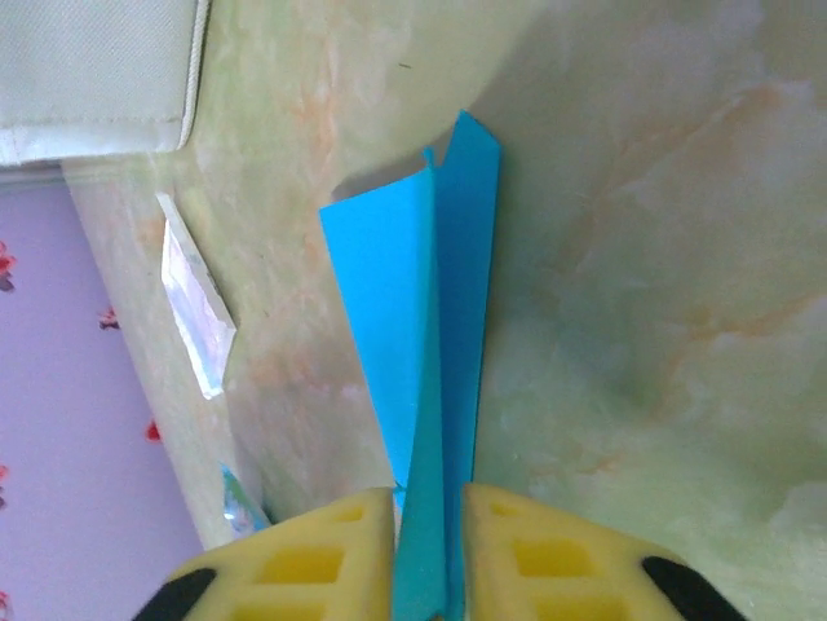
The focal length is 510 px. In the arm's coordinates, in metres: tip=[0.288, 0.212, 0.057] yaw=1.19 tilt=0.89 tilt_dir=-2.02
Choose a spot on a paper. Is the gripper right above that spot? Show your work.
Paper: pixel (204, 304)
Going straight down, the gripper lands at: (575, 416)
Gap right in the image ≈ -0.231 m
Gap up in the image ≈ -0.032 m, ignoring height (the point only appears above the landing spot because of the viewpoint)
Image right, in the arm's axes = (cos(yaw), sin(yaw)) = (cos(1.19), sin(1.19)) = (0.372, 0.928)
Image up, in the arm's axes = (-sin(yaw), cos(yaw)) = (-0.928, 0.372)
Move = gap right × image right + gap up × image up = -0.231 × (0.372, 0.928) + (-0.032) × (-0.928, 0.372) = (-0.056, -0.226) m
Target = tip + move = (0.288, 0.212) + (-0.056, -0.226) = (0.232, -0.014) m
Distance to move = √((-0.056)² + (-0.226)²) = 0.233 m
Lined up (within 0.02 m)? 0.233 ≥ 0.02, so no
